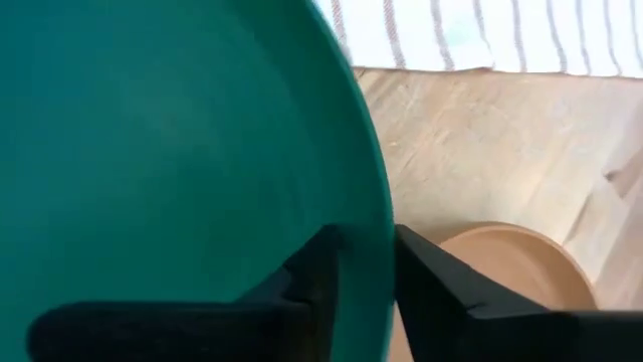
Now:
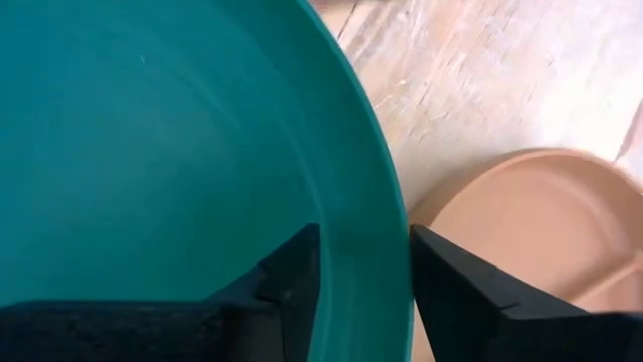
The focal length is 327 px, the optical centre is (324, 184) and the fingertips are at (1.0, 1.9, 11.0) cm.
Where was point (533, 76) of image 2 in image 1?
[504, 160]
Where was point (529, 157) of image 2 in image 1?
[495, 229]
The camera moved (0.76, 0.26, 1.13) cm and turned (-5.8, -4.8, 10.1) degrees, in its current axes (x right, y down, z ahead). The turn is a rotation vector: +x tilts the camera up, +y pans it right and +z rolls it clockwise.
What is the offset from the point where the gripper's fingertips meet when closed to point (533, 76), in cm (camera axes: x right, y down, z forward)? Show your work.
Same point in image 1: (504, 160)
Lens distortion: small
Without the rotation = (504, 160) rotated by (5.8, 4.8, -10.1) degrees = (534, 88)
Shift in y = 88 - 76 = 12 px
Pixels from centre = 88 - 184 = -96 px
Depth = (focal length * move down - pixels from centre * move ahead) / shift = (327 * 0.26 - (-96) * 1.13) / 12 = (85.02 - (-108.48)) / 12 = 193.5 / 12 = 16.1 cm
Right of the camera ~ 10.5 cm
Down from the camera ~ -5.4 cm
From the fingertips = (right, down, depth) - fingertips = (10.5, -5.4, 16.1) - (1.0, 1.9, 11.0) = (9.5, -7.3, 5.1) cm
If I closed now, would that point be between the fingertips? no
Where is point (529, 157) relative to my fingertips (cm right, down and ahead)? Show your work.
Same point in image 1: (495, 229)
Lens distortion: small
Without the rotation = (495, 229) rotated by (5.8, 4.8, -10.1) degrees = (533, 163)
Shift in y = 163 - 157 = 6 px, too small to triangulate
Depth ~ 15.2 cm
Right of the camera ~ 9.7 cm
Down from the camera ~ -1.3 cm
From the fingertips = (right, down, depth) - fingertips = (9.7, -1.3, 15.2) - (1.0, 1.9, 11.0) = (8.7, -3.2, 4.2) cm
If I closed now, would that point be between the fingertips? no
